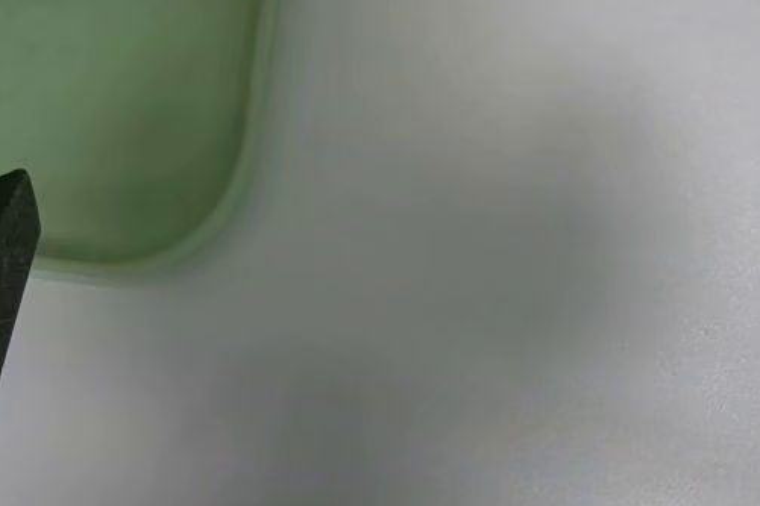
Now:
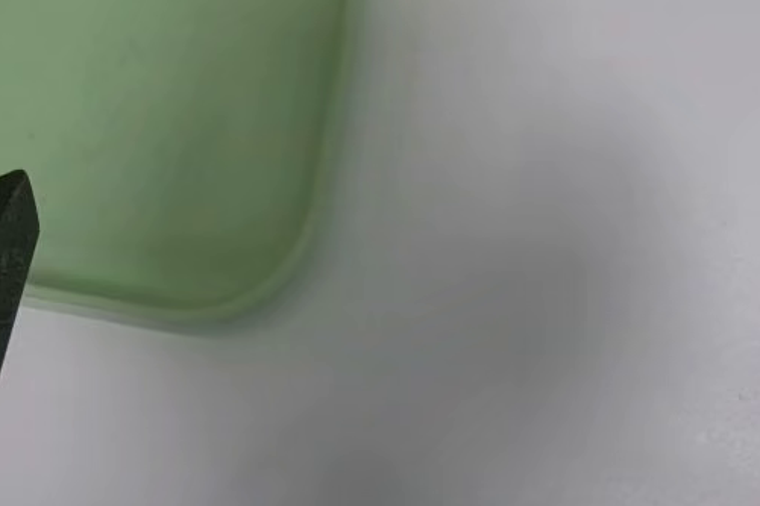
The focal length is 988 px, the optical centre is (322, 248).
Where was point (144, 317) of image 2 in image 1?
[78, 271]
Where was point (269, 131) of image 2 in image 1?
[198, 64]
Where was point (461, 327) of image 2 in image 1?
[413, 267]
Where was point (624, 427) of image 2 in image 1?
[587, 365]
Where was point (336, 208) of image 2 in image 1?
[274, 145]
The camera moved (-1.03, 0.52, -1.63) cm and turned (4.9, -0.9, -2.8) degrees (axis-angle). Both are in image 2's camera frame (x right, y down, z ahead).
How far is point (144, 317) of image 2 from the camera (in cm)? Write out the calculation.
Match in image 1: (78, 271)
Lens distortion: small
Without the rotation = (78, 271) rotated by (-4.9, 0.9, 2.8) degrees = (90, 344)
Disparity in x = 90 - 144 = -54 px
Pixels from centre = 90 - 322 = -232 px
Depth = (focal length * move right - pixels from centre * move ahead) / disparity = (988 * (-1.03) - (-232) * (-1.63)) / (-54) = (-1017.64 - 378.16) / (-54) = -1395.8 / (-54) = 25.8 cm
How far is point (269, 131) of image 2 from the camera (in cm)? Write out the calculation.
Match in image 1: (198, 64)
Lens distortion: small
Without the rotation = (198, 64) rotated by (-4.9, 0.9, 2.8) degrees = (222, 145)
Disparity in x = 222 - 269 = -47 px
Pixels from centre = 222 - 322 = -100 px
Depth = (focal length * move right - pixels from centre * move ahead) / disparity = (988 * (-1.03) - (-100) * (-1.63)) / (-47) = (-1017.64 - 163) / (-47) = -1180.64 / (-47) = 25.1 cm
